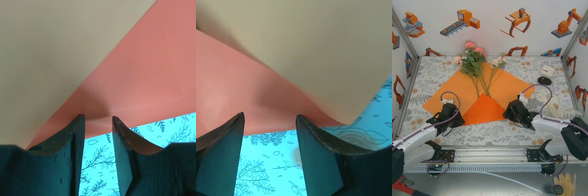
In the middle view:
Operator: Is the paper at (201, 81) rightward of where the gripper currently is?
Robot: nope
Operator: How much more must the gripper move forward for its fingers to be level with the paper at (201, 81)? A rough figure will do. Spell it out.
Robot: six centimetres
